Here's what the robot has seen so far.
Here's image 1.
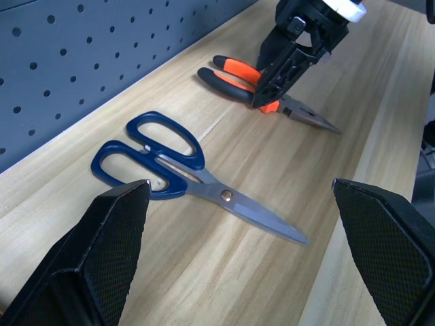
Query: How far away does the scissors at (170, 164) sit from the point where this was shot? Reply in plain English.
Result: The camera is 22.0 centimeters from the scissors at (170, 164).
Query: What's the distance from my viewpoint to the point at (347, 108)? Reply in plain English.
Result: I'd say 29.7 centimeters.
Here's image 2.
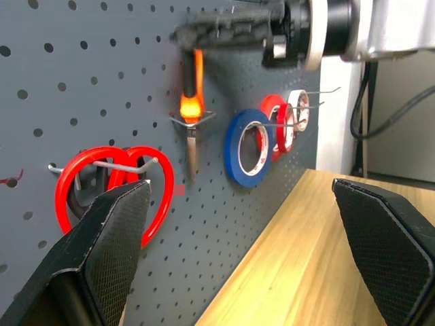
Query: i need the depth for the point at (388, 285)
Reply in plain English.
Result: 7.1 centimeters, roughly.
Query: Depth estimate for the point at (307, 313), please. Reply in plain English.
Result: Close to 34.5 centimeters.
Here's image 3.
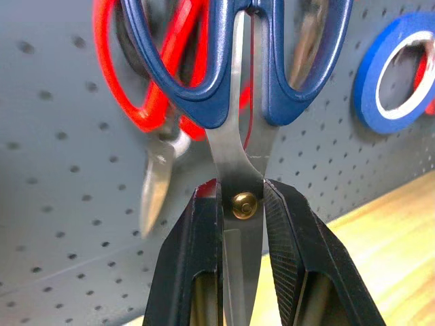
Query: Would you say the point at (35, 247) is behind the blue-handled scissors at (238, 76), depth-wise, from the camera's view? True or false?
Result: true
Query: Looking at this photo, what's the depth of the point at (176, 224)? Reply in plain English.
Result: It's 7.5 centimeters away.
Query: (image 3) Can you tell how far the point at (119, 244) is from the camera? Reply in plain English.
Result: Close to 23.8 centimeters.
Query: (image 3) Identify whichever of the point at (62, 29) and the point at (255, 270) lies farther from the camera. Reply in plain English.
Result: The more distant is the point at (62, 29).
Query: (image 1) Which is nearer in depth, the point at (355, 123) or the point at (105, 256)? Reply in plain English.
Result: Closer: the point at (105, 256)
